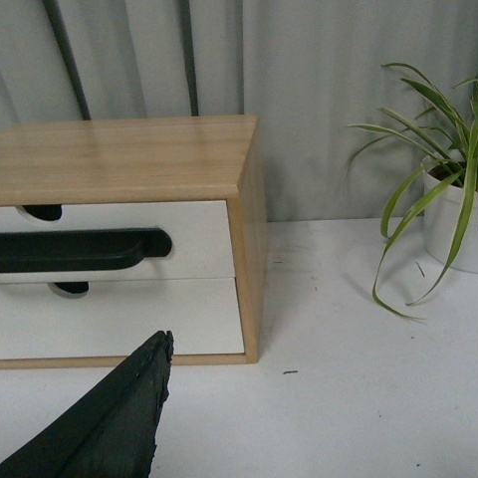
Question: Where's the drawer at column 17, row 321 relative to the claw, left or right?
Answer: To center on the drawer at column 17, row 321, the arm must translate left.

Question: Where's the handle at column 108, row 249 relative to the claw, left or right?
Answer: To center on the handle at column 108, row 249, the arm must translate left.

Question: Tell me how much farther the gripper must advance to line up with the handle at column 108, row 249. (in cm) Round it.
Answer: Projected onto the approach axis, the distance from the fingertips to the handle at column 108, row 249 comes to 20 centimeters.

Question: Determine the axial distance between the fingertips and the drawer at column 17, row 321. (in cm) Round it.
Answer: The approach-axis offset between the TCP and the drawer at column 17, row 321 is 23 centimeters.

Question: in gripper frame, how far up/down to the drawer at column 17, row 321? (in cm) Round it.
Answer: For the arm to point straight at the drawer at column 17, row 321, its up/down shift in gripper coordinates is 20 centimeters down.

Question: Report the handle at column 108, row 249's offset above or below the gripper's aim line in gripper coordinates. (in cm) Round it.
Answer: The gripper's vertical error to the handle at column 108, row 249, expressed in its own frame, is 10 centimeters down.

